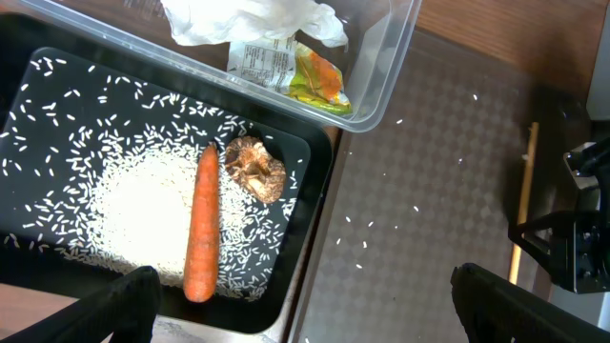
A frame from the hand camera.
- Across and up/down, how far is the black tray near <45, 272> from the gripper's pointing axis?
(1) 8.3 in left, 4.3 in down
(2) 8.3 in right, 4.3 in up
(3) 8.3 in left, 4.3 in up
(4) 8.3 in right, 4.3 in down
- (1)
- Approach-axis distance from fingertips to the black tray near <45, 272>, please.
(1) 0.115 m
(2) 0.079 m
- (1)
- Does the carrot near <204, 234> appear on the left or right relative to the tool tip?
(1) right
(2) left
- (2)
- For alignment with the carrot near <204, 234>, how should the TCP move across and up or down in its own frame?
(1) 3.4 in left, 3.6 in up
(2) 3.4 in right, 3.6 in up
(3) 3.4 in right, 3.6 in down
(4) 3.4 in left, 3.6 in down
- (4)
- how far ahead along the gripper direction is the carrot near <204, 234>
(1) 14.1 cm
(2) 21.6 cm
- (1)
